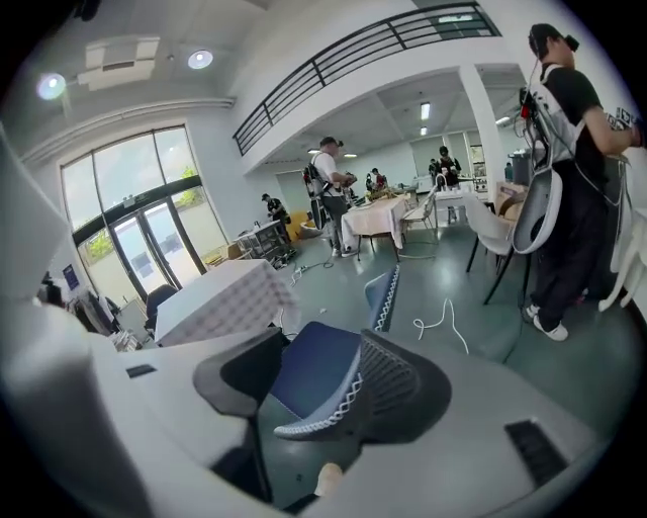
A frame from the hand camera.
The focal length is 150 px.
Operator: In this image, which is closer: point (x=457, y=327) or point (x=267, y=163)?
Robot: point (x=457, y=327)
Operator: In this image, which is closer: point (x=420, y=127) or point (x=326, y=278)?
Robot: point (x=326, y=278)
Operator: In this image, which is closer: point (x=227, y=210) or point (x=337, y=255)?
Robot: point (x=337, y=255)
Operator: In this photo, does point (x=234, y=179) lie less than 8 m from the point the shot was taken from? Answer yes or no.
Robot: yes
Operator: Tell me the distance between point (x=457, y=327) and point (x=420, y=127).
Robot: 6.01 m
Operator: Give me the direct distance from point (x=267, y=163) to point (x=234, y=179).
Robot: 1.44 m
